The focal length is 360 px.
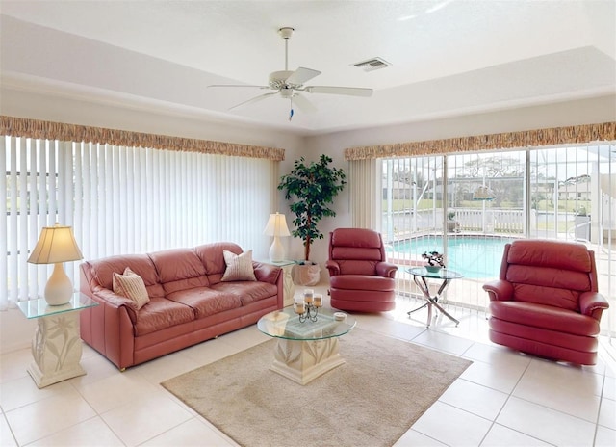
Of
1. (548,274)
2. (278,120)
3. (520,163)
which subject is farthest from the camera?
(278,120)

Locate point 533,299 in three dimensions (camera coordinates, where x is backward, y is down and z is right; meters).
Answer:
(-3.86, 0.81, 2.43)

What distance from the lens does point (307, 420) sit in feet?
8.20

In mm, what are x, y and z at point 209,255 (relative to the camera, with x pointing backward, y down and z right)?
(-4691, 421, -1289)

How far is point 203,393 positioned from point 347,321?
1375 mm

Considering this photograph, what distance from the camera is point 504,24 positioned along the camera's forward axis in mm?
2828

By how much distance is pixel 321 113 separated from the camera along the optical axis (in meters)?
5.54

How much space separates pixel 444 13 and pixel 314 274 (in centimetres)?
444

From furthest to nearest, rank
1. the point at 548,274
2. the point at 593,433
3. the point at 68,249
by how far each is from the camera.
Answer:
the point at 548,274 > the point at 68,249 > the point at 593,433

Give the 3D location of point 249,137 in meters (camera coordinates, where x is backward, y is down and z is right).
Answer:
(-5.80, -1.39, -0.94)

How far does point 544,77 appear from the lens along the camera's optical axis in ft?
12.4

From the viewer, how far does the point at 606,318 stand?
13.5 ft

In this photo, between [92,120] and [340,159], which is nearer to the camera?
[92,120]

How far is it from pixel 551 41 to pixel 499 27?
26.5 inches

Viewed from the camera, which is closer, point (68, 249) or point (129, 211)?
point (68, 249)

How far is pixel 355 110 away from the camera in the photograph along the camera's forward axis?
17.3 ft

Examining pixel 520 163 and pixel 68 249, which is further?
pixel 520 163

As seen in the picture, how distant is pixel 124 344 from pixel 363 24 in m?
3.35

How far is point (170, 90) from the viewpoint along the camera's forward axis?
4.11m

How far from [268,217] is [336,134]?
189 cm

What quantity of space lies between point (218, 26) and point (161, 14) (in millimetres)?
431

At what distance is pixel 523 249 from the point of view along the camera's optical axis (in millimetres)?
4121

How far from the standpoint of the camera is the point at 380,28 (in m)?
2.88
